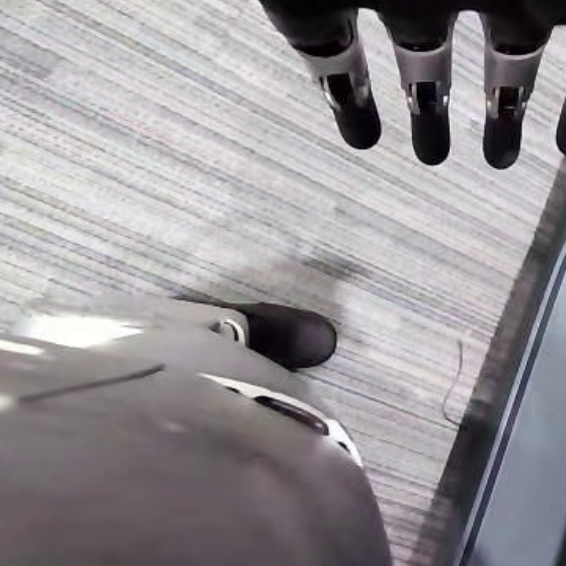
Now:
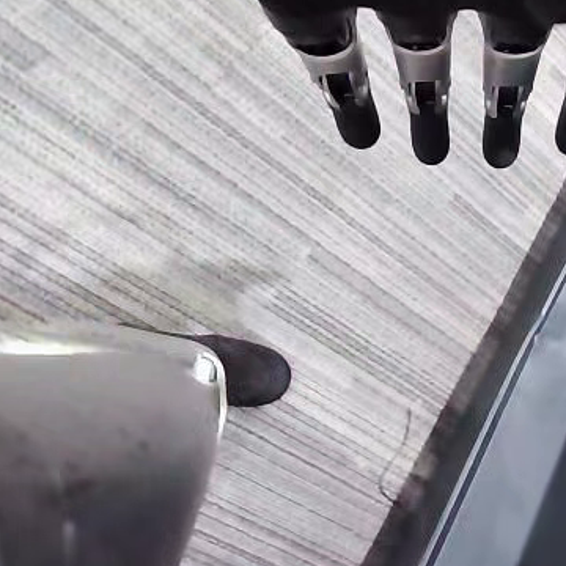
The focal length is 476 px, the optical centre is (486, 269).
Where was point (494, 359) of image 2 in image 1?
[538, 282]
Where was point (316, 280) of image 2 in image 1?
[348, 230]
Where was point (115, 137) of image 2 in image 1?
[135, 125]
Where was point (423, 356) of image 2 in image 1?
[465, 288]
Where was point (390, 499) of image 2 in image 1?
[455, 423]
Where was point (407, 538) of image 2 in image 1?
[475, 457]
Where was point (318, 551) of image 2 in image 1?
[395, 474]
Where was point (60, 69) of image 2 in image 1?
[73, 71]
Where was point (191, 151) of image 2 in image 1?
[206, 125]
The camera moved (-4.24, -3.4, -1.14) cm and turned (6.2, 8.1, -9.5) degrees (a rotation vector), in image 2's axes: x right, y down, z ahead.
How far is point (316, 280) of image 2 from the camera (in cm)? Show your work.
Same point in image 1: (348, 230)
Lens distortion: small
Without the rotation = (348, 230) rotated by (-6.2, -8.1, 9.5) degrees = (277, 252)
Parallax in x = 277 − 316 = -39 px
Pixels from centre = 277 − 486 = -209 px
Depth = (focal length × move right − pixels from centre × move ahead) ÷ parallax = (476 × (-4.24) − (-209) × (-1.14)) ÷ (-39) = (-2018.24 − 238.26) ÷ (-39) = -2256.5 ÷ (-39) = 57.9 cm
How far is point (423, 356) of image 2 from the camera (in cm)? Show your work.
Same point in image 1: (465, 288)
Lens distortion: small
Without the rotation = (465, 288) rotated by (-6.2, -8.1, 9.5) degrees = (389, 331)
Parallax in x = 389 − 423 = -34 px
Pixels from centre = 389 − 486 = -97 px
Depth = (focal length × move right − pixels from centre × move ahead) ÷ parallax = (476 × (-4.24) − (-97) × (-1.14)) ÷ (-34) = (-2018.24 − 110.58) ÷ (-34) = -2128.82 ÷ (-34) = 62.6 cm
